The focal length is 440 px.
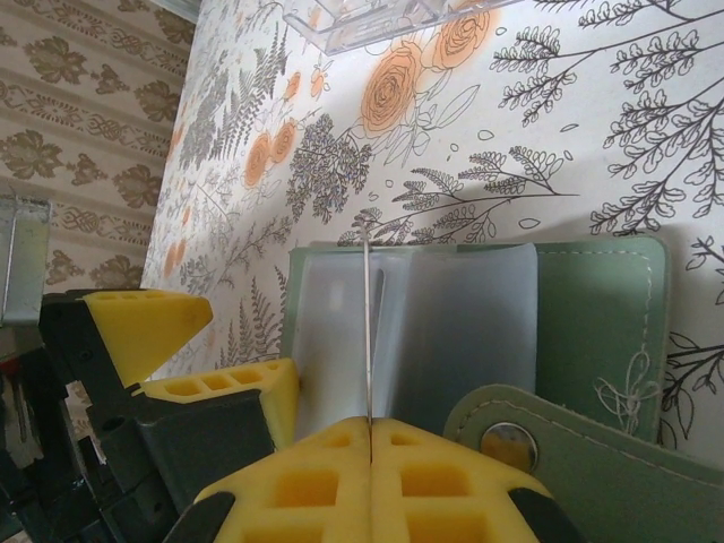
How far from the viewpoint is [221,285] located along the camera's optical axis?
0.320m

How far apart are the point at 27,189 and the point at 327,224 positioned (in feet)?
1.856

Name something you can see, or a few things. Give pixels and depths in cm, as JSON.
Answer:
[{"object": "holder", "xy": [594, 322], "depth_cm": 10.1}, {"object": "rack", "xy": [368, 17], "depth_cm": 21.9}]

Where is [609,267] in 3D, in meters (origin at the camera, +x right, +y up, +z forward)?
(0.056, 0.001, 0.101)

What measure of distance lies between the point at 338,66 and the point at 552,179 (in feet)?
0.530

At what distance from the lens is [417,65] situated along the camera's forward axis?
7.07 inches

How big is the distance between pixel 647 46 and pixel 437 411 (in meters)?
0.104

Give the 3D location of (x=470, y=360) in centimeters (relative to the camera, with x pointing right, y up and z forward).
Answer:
(2.6, -2.2, 11.1)

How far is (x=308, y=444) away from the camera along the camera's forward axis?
0.257ft

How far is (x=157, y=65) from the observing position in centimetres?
68.9

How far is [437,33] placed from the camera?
17.4 centimetres

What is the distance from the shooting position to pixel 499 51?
0.144 meters

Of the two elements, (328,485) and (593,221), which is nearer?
(328,485)

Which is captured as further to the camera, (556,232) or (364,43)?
(364,43)

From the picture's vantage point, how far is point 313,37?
0.890 feet

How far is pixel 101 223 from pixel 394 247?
0.604m

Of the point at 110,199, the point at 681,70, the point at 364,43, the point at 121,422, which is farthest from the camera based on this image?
the point at 110,199

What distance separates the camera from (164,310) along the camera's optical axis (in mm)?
240
